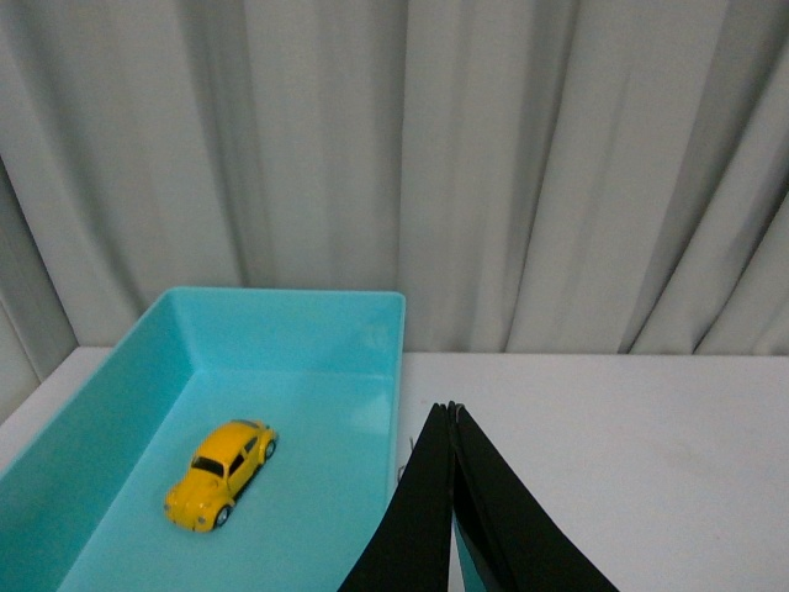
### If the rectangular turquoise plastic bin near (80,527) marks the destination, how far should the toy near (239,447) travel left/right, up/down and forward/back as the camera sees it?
left: 10.8cm, down: 5.0cm and back: 3.5cm

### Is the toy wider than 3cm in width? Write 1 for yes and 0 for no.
1

